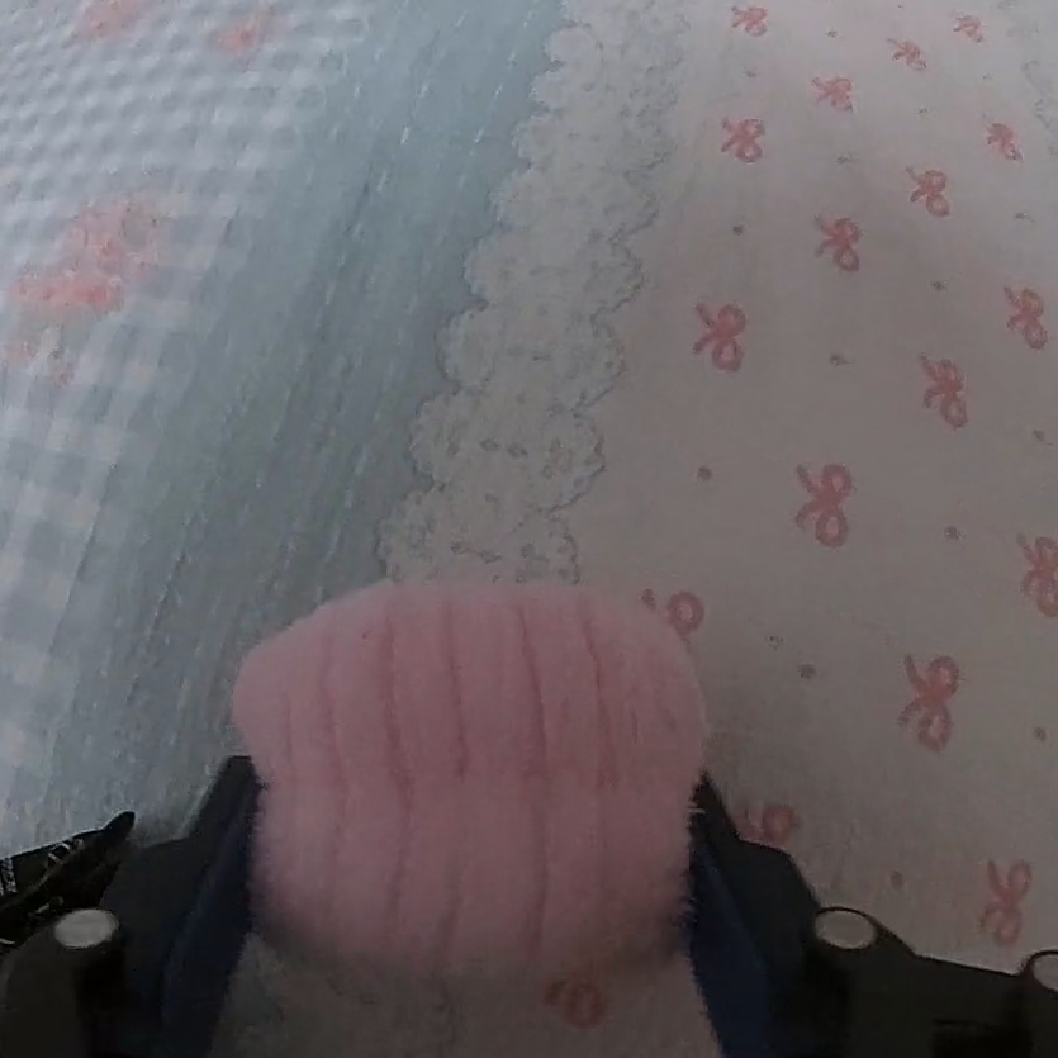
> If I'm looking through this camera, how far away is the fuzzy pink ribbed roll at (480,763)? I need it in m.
Maybe 0.094 m.
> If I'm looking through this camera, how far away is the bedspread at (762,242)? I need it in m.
Maybe 0.139 m.
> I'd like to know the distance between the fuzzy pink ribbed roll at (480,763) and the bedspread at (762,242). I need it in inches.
Close to 4.6 in.
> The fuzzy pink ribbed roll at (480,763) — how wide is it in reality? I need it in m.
About 0.057 m across.
